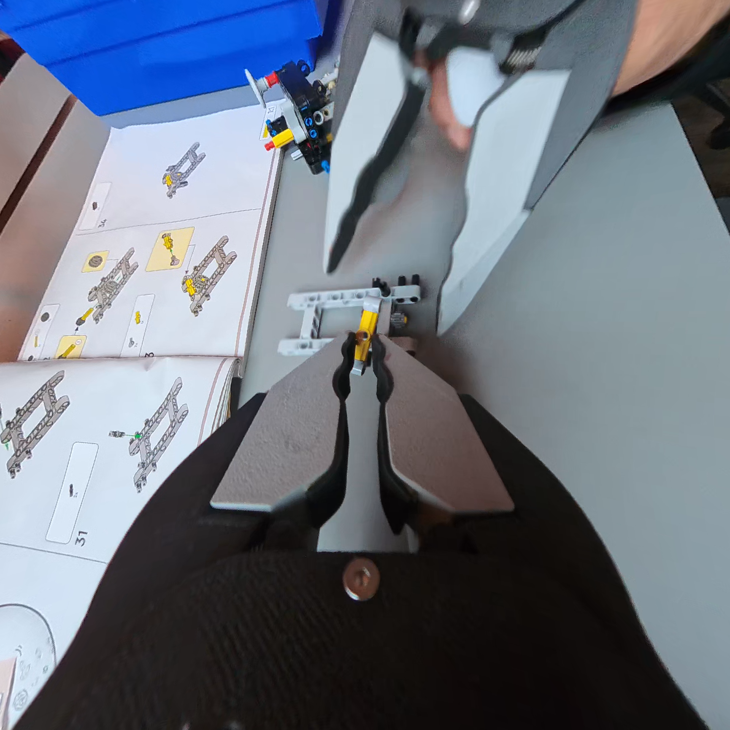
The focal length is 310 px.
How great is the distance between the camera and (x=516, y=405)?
0.159 m

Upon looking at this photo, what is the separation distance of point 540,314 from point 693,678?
0.159m

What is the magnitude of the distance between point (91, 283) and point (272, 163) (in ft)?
0.579

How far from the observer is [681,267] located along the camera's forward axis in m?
0.168

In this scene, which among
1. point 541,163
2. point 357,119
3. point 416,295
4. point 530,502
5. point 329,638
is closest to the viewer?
point 329,638

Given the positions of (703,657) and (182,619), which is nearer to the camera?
(182,619)

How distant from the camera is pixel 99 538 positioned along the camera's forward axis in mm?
171

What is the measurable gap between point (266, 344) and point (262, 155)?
178 mm

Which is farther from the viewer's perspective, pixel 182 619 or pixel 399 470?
pixel 399 470

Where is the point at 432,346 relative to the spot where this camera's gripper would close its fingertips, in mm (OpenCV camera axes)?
(40, 4, 27)

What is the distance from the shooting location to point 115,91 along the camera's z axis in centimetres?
32.3

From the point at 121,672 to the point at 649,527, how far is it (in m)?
0.182

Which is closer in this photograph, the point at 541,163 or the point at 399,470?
the point at 399,470

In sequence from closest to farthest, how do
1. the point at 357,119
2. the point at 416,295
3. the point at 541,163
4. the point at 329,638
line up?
1. the point at 329,638
2. the point at 541,163
3. the point at 357,119
4. the point at 416,295

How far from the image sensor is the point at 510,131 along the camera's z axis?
0.111m

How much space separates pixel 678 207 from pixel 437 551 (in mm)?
245

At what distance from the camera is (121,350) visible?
0.714ft

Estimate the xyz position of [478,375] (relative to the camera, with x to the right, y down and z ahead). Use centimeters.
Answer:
(6.2, 0.6, 16.8)

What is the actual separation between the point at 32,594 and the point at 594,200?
399 millimetres

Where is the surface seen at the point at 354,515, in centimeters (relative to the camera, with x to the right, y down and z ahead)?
(-0.5, 7.7, 15.6)

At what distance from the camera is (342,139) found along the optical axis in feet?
0.470

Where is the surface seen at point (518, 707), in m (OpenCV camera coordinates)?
(0.019, 0.043, 0.038)

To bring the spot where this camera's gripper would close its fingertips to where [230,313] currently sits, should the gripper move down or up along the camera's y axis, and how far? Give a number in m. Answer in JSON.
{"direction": "up", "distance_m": 0.021}

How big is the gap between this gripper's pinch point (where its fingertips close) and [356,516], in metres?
0.092

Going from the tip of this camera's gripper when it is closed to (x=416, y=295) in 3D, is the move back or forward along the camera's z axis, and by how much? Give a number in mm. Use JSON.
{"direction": "forward", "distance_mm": 27}

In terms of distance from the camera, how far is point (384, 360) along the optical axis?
11.2 cm

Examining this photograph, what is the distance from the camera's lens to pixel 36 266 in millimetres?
276
